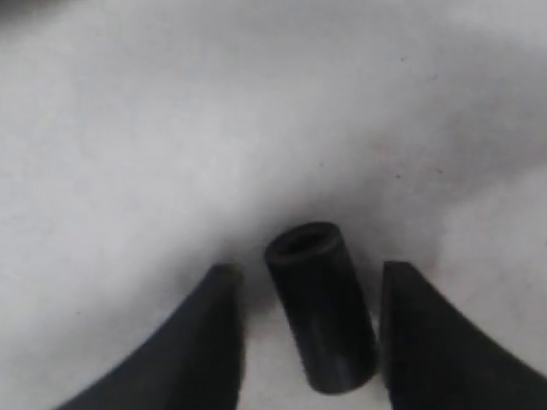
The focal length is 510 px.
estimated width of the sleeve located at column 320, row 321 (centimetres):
1.8
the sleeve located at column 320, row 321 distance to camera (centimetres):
10.8
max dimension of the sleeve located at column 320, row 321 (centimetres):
3.8
